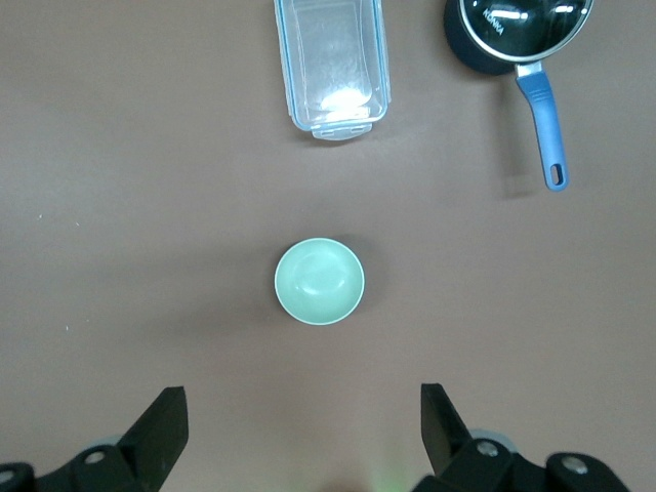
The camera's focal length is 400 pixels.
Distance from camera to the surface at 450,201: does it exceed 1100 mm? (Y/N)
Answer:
N
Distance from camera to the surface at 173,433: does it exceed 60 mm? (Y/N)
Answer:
Y
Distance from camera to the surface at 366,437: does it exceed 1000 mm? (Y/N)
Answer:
N
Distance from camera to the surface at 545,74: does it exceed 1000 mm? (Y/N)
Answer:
N
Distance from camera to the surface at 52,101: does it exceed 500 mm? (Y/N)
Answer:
Y
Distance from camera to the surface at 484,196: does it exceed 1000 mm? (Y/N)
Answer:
N
